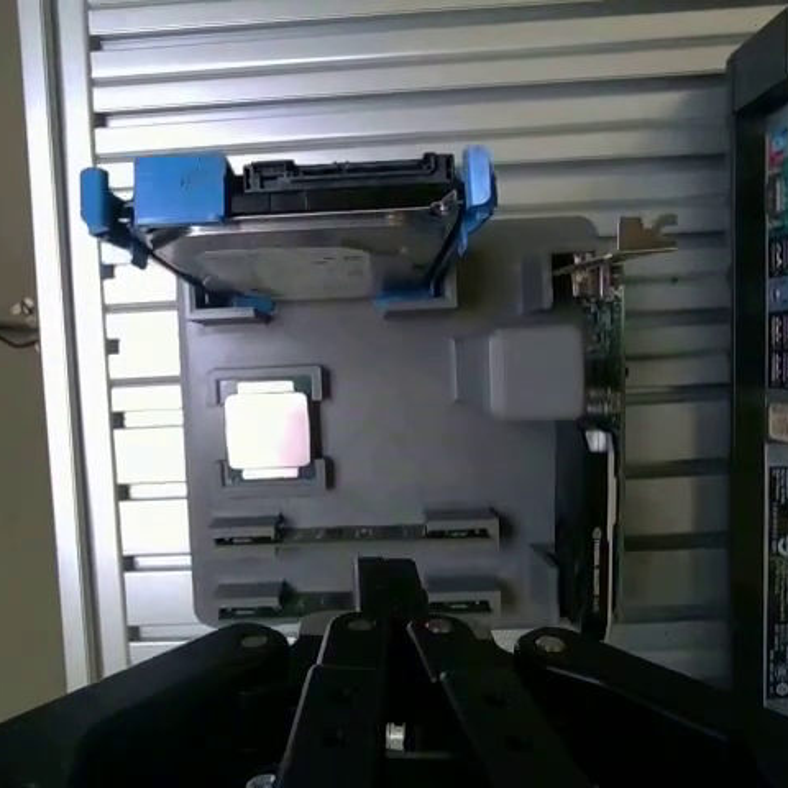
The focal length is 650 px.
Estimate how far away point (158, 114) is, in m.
0.35
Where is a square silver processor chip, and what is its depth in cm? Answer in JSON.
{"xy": [265, 422], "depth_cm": 32.6}
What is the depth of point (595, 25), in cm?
33.5
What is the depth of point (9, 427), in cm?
121.0
